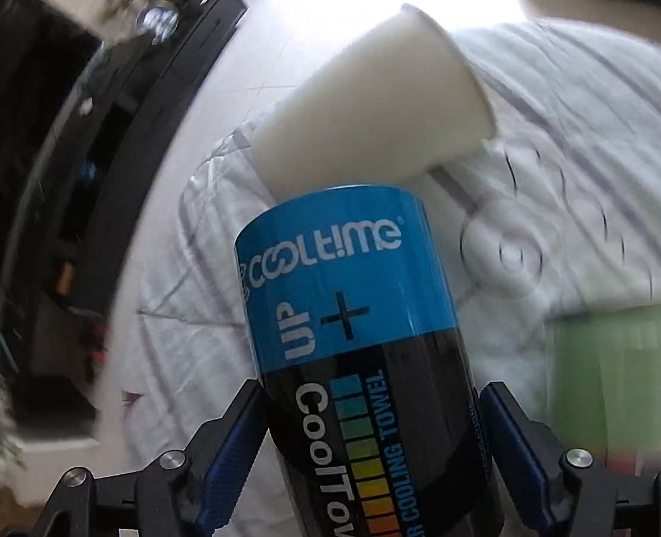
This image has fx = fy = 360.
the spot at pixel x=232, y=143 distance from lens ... 23.3 cm.
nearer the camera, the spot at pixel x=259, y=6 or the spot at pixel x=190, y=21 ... The spot at pixel x=190, y=21.
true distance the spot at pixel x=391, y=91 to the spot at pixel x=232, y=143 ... 14.2 cm.
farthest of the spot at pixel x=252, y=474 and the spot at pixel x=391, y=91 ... The spot at pixel x=252, y=474.
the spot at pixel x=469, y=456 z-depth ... 8.7 cm.
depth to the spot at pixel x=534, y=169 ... 15.2 cm.
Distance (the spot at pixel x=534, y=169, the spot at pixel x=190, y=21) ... 173.0 cm.
